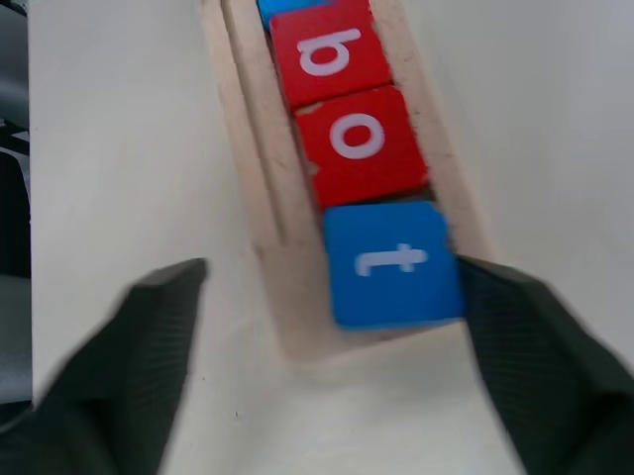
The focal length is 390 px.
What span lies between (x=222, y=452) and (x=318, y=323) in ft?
0.157

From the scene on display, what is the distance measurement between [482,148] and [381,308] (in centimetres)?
6.5

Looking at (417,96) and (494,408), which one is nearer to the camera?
(494,408)

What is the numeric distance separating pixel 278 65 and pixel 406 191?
5.3cm

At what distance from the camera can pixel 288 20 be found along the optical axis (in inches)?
4.61

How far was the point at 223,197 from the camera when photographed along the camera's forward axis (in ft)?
0.417

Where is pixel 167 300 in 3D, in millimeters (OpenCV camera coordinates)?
(-27, 12, 74)

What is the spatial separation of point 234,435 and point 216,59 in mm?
118

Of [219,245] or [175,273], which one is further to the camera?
[219,245]

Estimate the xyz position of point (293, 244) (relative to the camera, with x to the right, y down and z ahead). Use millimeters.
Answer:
(-5, 2, 113)

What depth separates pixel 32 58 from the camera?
0.155 m

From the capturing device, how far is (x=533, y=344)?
6.7 cm

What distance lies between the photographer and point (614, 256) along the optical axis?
11.6 centimetres

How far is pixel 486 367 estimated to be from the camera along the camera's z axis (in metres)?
0.082

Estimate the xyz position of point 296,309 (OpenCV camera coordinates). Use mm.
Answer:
(-4, 20, 111)

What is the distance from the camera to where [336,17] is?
0.381ft

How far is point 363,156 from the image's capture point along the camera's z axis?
10.7 cm

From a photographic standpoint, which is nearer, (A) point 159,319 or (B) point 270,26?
(A) point 159,319

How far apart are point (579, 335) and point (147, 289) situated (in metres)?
0.075

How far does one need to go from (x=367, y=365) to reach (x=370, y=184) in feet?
0.170

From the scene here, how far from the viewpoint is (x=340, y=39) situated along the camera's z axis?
11.5cm
